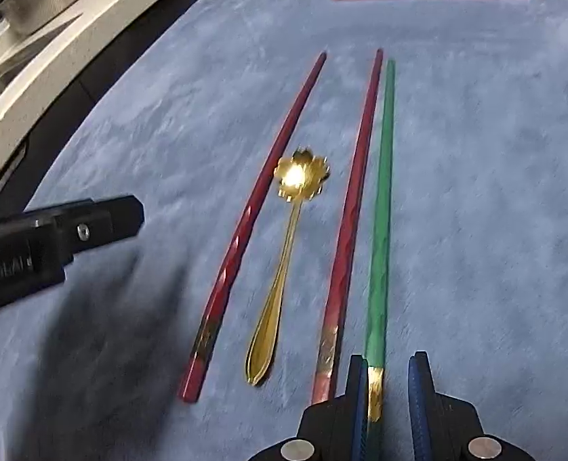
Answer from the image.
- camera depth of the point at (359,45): 28.7cm
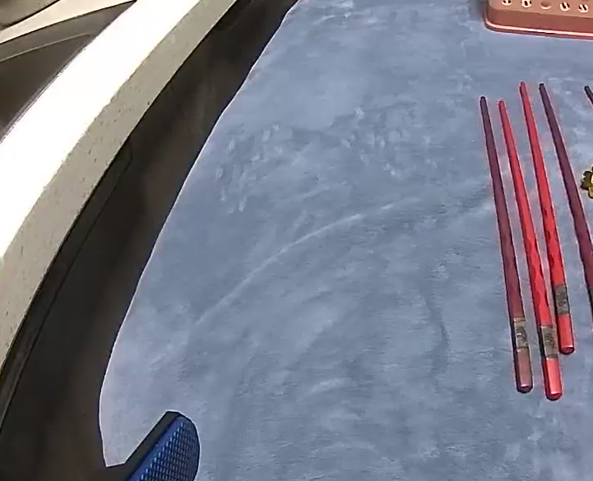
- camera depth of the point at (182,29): 47.2cm
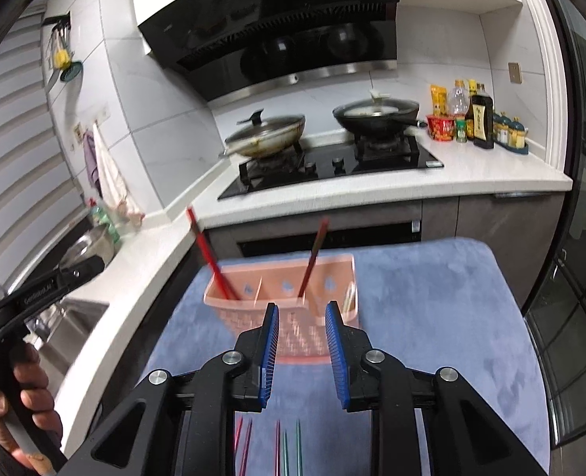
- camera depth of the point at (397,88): 90.3cm
